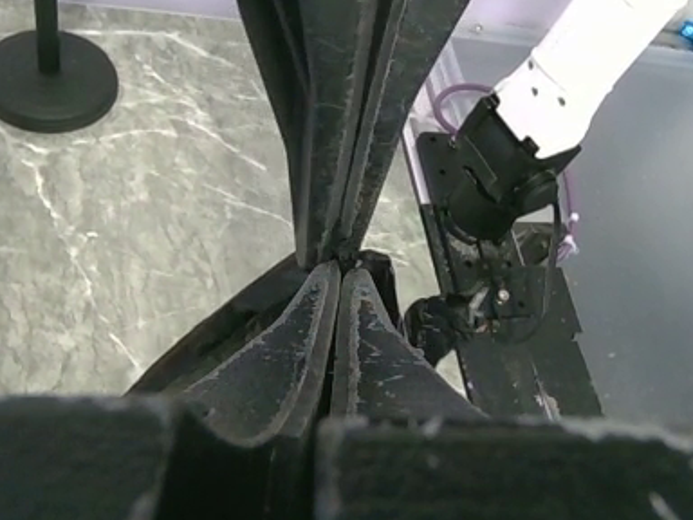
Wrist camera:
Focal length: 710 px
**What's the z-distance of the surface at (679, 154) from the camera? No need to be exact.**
Looks like 80 cm.

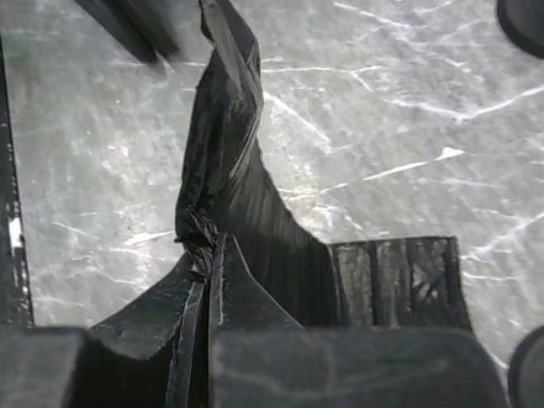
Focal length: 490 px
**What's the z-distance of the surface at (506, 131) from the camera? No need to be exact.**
Looks like 47 cm.

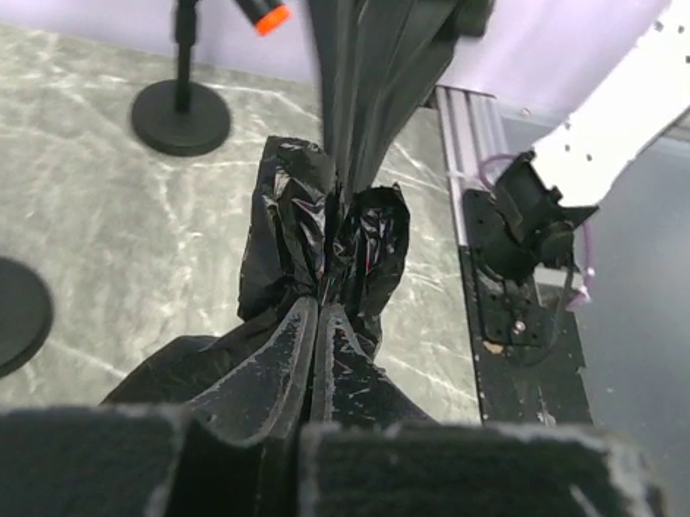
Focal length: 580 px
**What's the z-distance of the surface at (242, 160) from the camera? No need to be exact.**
Looks like 63 cm.

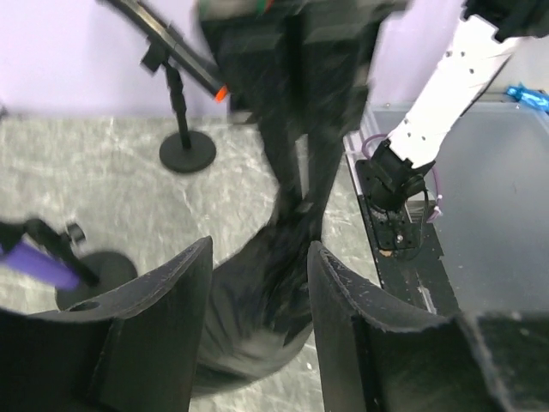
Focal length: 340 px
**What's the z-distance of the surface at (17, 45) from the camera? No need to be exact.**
Looks like 61 cm.

